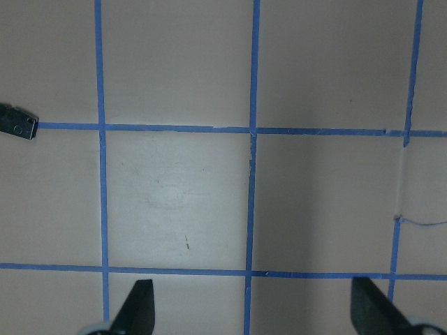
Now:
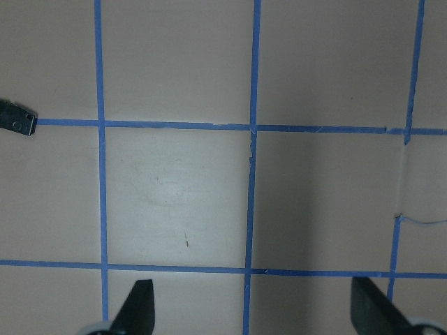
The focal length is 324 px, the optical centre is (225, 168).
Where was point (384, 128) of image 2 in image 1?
[383, 131]
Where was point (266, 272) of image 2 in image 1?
[267, 274]
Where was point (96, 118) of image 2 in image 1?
[97, 121]
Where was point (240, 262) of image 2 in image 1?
[241, 264]
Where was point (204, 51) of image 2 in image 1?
[204, 54]
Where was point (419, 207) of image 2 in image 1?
[419, 209]
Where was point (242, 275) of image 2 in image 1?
[243, 277]
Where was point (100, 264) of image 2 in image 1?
[101, 267]
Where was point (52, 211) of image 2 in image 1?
[52, 214]
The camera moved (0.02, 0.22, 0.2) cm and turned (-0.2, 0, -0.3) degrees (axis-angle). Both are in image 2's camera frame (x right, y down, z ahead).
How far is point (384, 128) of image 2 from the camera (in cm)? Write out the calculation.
In image 1: (383, 131)
Lens distortion: small
Without the rotation = (383, 131) rotated by (0.2, 0, 0.3) degrees = (383, 131)
Shift in y = 131 - 128 = 3 px, too small to triangulate
Depth by eye: about 51.0 cm
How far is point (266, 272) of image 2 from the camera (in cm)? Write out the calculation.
In image 1: (267, 274)
Lens distortion: small
Without the rotation = (267, 274) rotated by (0.2, 0, 0.3) degrees = (266, 273)
Shift in y = 273 - 272 = 1 px, too small to triangulate
Depth by eye: about 54.5 cm
